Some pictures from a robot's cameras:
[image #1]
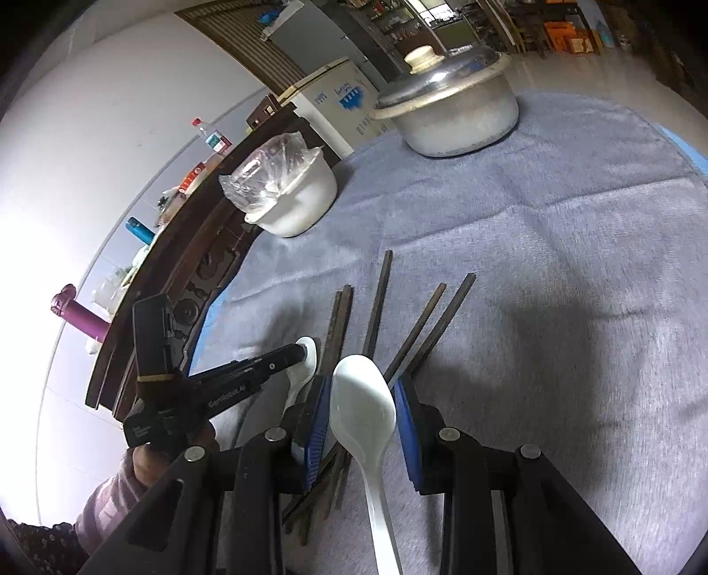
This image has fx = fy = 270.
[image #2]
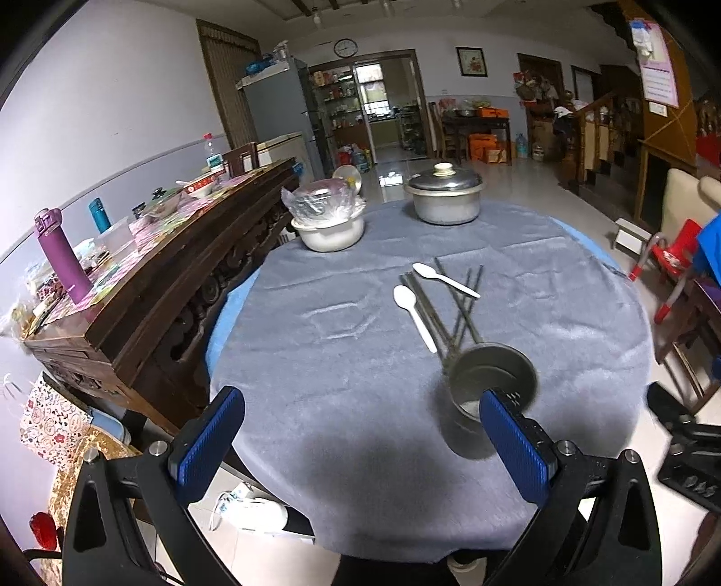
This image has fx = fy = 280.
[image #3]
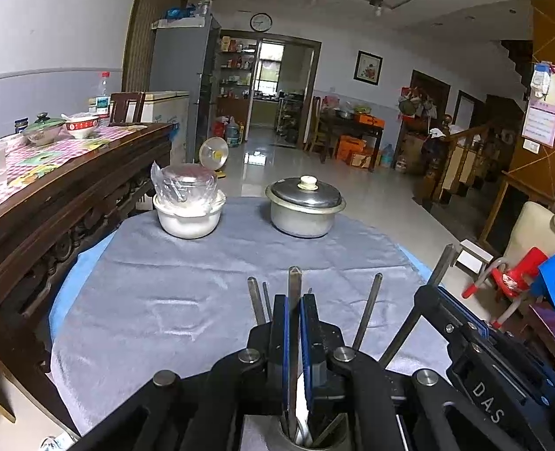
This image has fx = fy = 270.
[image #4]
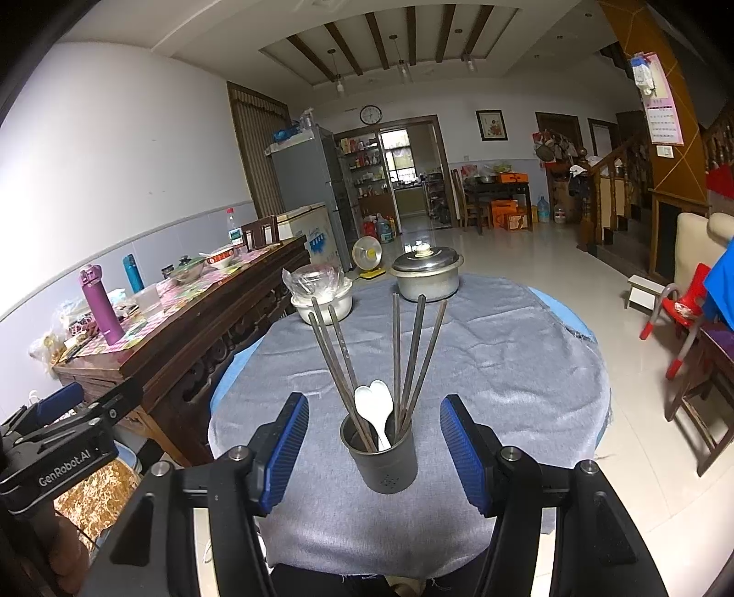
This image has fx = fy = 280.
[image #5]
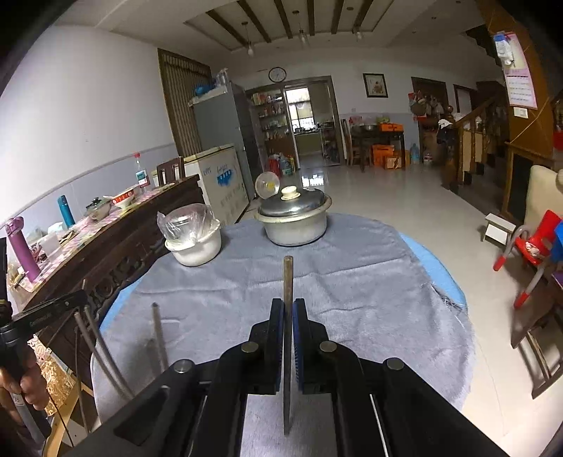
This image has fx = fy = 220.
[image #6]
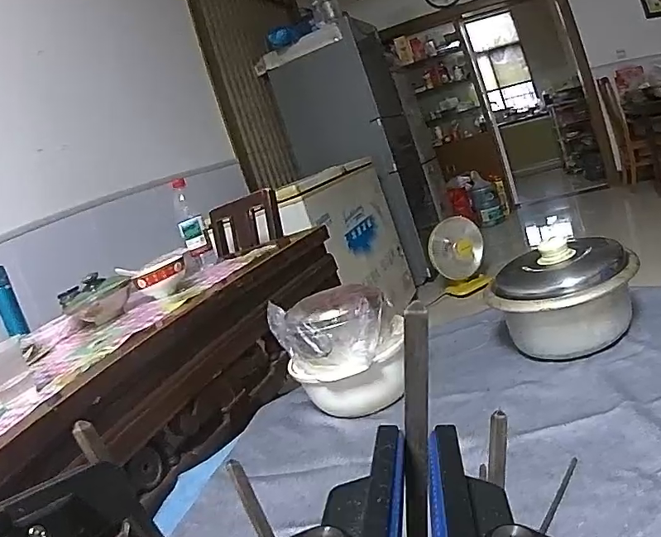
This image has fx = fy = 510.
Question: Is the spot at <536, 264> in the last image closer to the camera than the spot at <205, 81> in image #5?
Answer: yep

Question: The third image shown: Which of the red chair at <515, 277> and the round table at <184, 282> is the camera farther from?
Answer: the red chair

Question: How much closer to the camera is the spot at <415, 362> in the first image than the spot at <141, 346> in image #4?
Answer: 21.8 cm

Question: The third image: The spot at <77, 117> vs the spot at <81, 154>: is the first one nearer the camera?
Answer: nope

